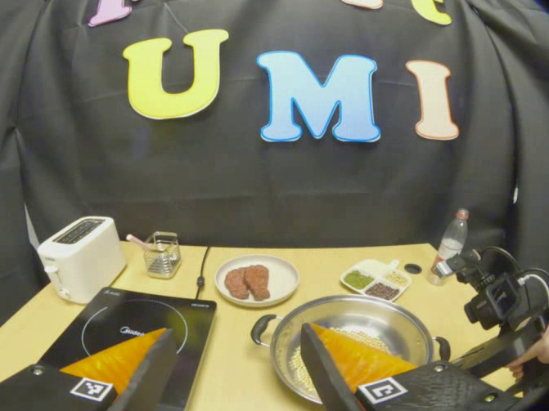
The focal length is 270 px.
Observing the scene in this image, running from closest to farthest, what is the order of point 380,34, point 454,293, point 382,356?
point 382,356
point 454,293
point 380,34

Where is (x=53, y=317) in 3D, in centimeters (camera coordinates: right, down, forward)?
(-53.0, 32.0, 41.1)

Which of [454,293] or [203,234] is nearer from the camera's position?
[454,293]

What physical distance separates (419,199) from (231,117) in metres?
0.727

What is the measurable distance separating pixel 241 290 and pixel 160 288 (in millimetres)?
219

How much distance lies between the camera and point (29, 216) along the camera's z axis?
80.7 centimetres

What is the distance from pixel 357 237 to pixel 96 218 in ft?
2.835

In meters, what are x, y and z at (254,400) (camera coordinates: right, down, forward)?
(-0.018, 0.367, 0.317)

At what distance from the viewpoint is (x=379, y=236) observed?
0.900 meters

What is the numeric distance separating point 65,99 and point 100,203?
496mm

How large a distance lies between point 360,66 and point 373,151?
0.323 metres

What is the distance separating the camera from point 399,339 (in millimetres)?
414

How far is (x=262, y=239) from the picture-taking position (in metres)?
0.887

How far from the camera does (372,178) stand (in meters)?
0.830

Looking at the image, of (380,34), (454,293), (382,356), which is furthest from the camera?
(380,34)

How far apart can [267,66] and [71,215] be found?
97.0 cm

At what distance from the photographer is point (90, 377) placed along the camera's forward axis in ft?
0.228

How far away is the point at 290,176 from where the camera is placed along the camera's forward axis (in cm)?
82.0

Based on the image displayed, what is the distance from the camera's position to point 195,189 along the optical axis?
821 millimetres

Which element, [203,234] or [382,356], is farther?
[203,234]

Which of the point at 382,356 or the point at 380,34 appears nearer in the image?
the point at 382,356

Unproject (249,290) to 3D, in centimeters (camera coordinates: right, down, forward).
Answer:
(-6.1, 24.7, 63.4)

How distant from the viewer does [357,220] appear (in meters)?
0.877
